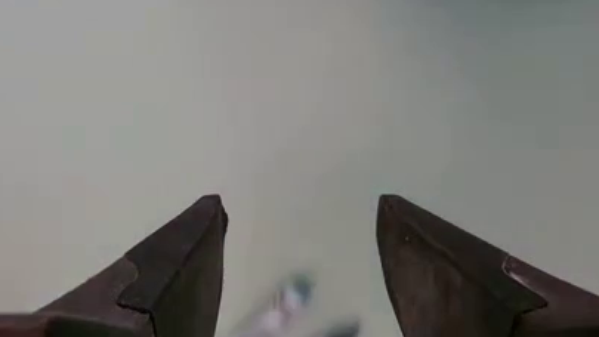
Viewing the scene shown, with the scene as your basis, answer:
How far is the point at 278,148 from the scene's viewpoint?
0.608ft

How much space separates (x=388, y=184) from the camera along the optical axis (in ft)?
0.59

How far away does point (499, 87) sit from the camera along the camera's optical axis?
0.17 meters

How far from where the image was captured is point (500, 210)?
17.6 centimetres

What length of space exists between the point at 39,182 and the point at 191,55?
0.292 feet

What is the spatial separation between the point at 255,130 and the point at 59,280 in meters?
0.11

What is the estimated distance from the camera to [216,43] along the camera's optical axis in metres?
0.18

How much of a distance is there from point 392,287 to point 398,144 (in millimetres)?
87

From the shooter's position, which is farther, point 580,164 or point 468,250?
point 580,164

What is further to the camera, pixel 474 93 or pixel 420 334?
pixel 474 93

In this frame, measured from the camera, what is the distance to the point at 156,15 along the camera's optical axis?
0.614ft

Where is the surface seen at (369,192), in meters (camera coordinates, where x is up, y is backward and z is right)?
(-0.009, -0.182, 0.025)

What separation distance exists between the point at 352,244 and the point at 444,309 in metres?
0.11

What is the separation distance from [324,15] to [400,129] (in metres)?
0.05

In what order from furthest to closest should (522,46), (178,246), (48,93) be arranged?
(48,93) > (522,46) > (178,246)

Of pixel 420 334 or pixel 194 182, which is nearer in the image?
pixel 420 334

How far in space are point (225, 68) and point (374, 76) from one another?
0.06m

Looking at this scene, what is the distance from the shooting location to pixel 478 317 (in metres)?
0.07

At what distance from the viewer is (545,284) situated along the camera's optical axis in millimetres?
70

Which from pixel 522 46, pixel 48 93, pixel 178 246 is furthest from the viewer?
pixel 48 93

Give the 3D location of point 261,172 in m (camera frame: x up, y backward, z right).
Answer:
(-0.001, -0.187, -0.015)

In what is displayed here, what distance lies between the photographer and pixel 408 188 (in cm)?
18.0

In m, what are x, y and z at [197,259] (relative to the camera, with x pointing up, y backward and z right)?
(-0.015, -0.078, -0.017)
